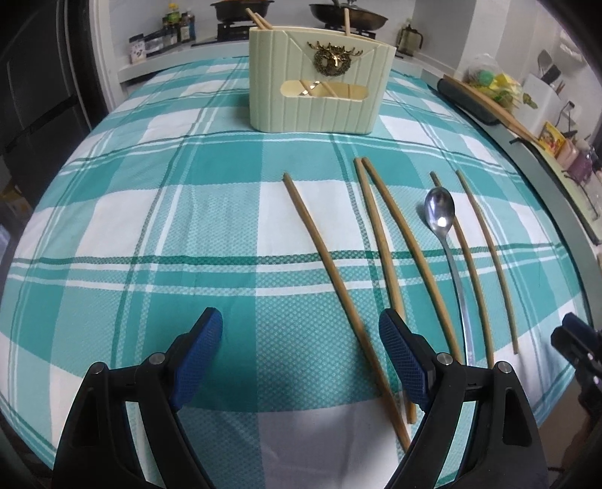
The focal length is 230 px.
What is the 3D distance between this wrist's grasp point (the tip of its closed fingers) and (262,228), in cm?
6.7

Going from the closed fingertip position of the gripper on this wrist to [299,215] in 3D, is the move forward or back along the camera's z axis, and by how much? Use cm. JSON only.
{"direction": "forward", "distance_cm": 4.5}

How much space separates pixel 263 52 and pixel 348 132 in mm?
142

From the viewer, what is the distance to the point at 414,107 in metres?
0.362

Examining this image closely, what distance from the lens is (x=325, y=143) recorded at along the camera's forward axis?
23.5cm

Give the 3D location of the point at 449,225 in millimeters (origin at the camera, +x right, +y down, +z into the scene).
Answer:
(135, -21, 176)

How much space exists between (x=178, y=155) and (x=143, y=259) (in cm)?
12.8

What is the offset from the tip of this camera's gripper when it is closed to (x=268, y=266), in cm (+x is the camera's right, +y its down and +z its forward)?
(-2.0, -2.4, 1.9)

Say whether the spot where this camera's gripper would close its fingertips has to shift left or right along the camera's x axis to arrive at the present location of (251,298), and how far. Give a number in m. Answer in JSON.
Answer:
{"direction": "left", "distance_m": 0.029}

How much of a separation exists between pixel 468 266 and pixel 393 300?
91mm

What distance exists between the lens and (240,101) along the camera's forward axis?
29.4 centimetres

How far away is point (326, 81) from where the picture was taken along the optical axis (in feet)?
0.636

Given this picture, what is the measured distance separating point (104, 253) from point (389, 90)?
58.1 cm

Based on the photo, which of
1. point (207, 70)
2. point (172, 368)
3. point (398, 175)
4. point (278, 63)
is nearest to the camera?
point (172, 368)

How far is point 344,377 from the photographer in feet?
0.373

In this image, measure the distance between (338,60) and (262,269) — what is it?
20.9 centimetres

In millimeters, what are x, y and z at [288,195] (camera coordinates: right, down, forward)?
(-9, -44, 186)

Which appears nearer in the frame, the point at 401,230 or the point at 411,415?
the point at 411,415

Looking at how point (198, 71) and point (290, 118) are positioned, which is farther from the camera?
point (198, 71)

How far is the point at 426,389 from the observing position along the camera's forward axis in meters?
0.060

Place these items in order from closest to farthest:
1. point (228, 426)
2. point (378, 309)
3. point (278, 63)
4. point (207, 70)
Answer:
point (228, 426) < point (378, 309) < point (278, 63) < point (207, 70)

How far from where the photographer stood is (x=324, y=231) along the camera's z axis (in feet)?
0.552

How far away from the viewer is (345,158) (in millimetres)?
222

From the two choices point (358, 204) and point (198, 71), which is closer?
point (358, 204)

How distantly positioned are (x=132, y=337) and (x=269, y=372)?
0.298 feet

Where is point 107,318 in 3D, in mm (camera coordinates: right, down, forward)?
(-133, 48, 115)

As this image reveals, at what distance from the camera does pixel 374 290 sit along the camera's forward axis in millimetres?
146
